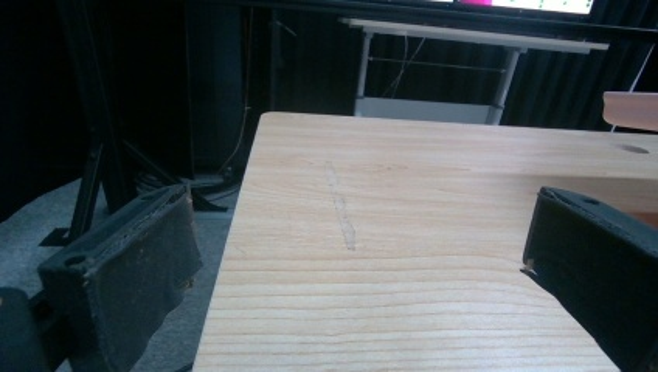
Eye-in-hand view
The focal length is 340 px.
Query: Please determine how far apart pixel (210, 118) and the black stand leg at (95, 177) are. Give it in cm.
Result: 47.2 centimeters
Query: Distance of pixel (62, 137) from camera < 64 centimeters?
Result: Nope
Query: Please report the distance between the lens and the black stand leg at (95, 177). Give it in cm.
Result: 86.7 centimeters
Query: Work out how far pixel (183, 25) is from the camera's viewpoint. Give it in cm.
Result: 106.5 centimeters
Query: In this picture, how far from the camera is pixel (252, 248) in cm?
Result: 22.9 centimeters
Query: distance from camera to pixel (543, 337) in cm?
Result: 18.2 centimeters
